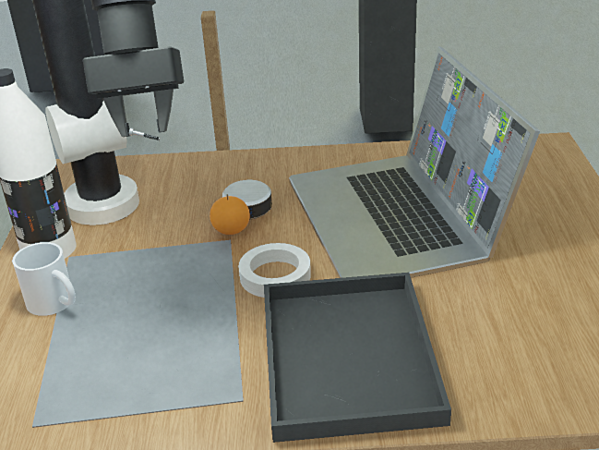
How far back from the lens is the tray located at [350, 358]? 1.08 m.
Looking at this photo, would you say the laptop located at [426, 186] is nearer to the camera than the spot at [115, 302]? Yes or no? No.
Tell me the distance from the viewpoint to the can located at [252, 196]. 1.39 m.
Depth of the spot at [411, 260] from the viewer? 1.25 m.
